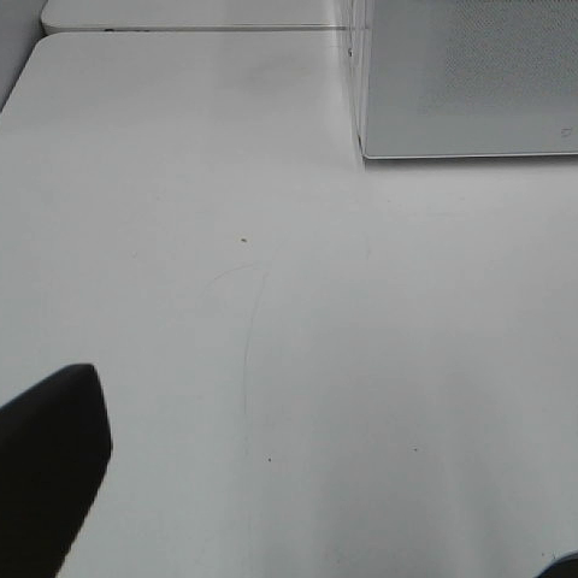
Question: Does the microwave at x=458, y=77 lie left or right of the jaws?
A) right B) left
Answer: A

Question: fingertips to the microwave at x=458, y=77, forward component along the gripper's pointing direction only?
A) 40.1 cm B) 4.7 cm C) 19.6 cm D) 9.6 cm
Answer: A

